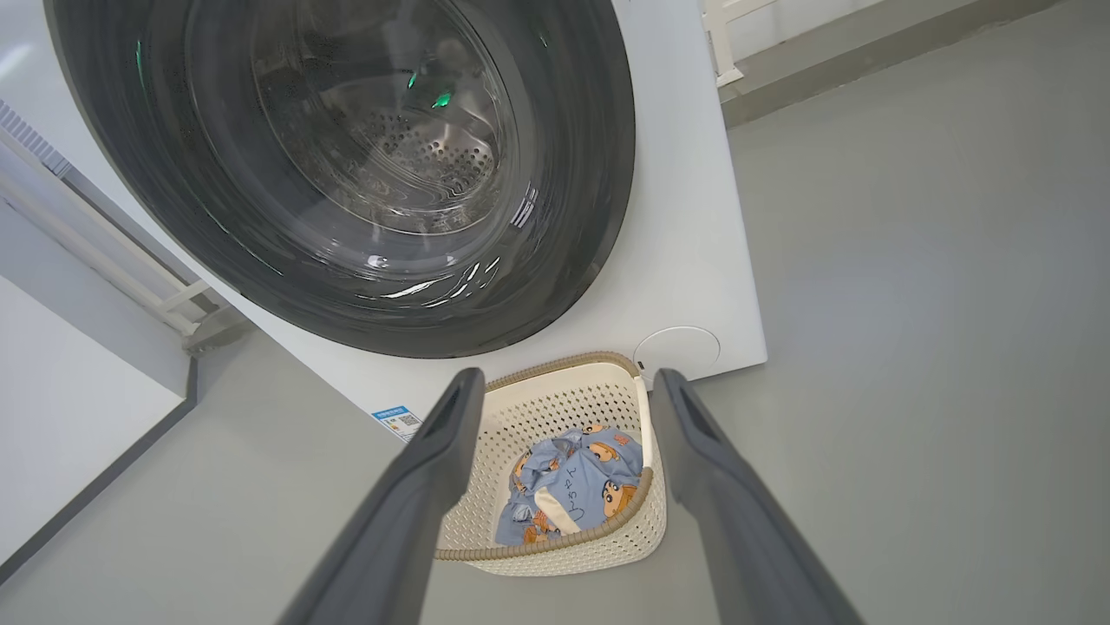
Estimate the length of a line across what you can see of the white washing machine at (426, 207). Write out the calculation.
Actual size: about 58.6 cm
Endpoints: (120, 207), (739, 207)
Apparent size = 739 - 120 = 619 px
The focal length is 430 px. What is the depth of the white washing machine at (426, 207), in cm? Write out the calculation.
Distance from the camera = focal length * actual size / apparent size = 430 * 58.6 / 619 = 40.7 cm
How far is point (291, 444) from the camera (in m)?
0.924
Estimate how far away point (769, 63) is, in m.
1.033
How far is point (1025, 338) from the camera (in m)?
0.433
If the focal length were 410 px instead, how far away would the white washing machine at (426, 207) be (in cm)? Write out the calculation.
Distance from the camera = focal length * actual size / apparent size = 410 * 58.6 / 619 = 38.8 cm
